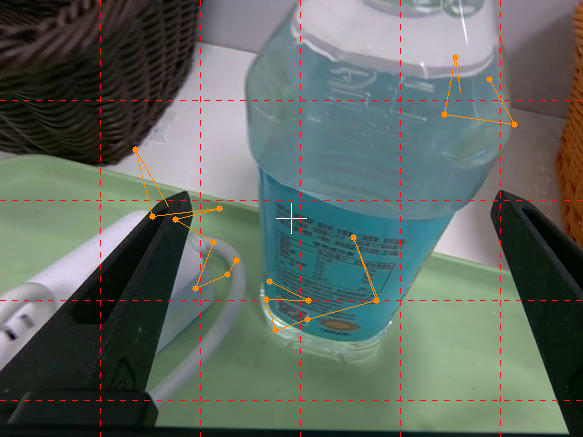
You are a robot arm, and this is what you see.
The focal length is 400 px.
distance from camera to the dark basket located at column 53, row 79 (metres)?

Approximately 0.165 m

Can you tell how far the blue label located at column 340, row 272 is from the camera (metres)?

Approximately 0.112 m

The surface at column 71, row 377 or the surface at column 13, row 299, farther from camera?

The surface at column 13, row 299

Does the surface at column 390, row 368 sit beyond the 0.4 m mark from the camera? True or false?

False

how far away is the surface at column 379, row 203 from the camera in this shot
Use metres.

Approximately 0.089 m

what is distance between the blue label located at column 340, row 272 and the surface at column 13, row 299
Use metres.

Approximately 0.128 m

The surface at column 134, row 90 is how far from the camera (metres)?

Approximately 0.220 m

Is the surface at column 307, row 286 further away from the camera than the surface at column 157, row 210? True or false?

True

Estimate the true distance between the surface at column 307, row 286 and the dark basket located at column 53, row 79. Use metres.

Approximately 0.135 m

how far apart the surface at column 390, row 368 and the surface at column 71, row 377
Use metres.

Approximately 0.143 m

